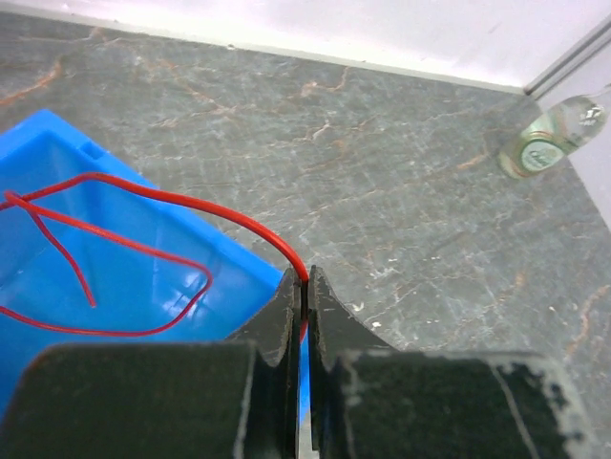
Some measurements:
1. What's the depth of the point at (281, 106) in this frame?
17.2 in
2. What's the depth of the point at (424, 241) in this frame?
17.1 in
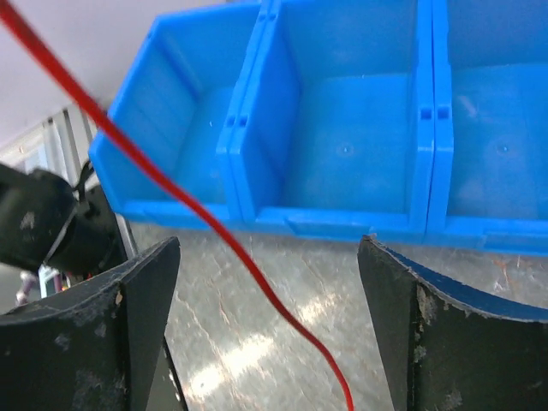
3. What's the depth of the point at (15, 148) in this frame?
21.5 in
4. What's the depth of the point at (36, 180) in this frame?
11.5 in
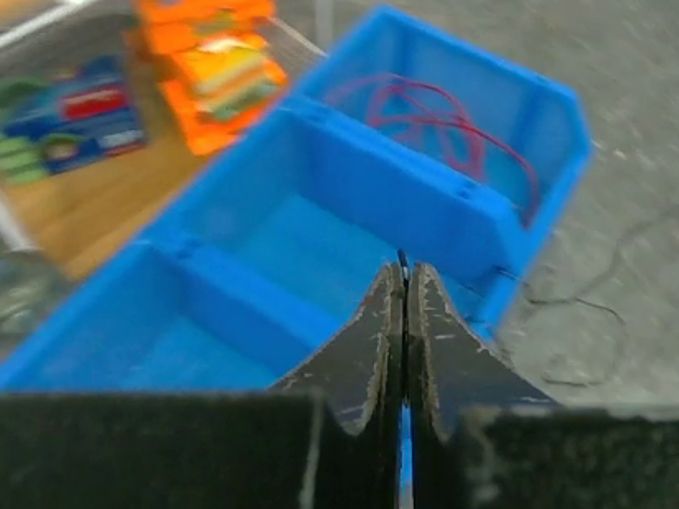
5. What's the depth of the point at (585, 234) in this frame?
23.1 in
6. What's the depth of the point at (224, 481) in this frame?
1.3 in
